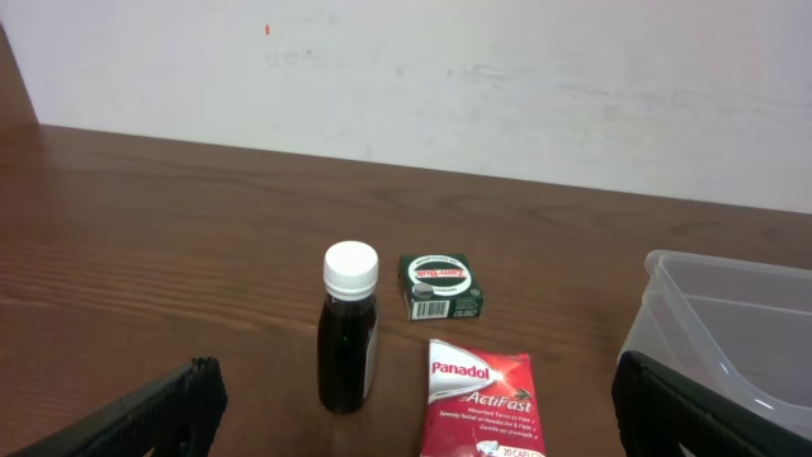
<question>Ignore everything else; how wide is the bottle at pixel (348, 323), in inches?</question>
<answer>1.3 inches</answer>
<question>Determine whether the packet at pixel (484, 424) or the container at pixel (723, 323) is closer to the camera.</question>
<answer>the packet</answer>
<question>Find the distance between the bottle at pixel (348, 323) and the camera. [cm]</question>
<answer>22.9 centimeters</answer>
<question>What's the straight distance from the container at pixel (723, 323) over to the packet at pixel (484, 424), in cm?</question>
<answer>21.8 centimeters</answer>
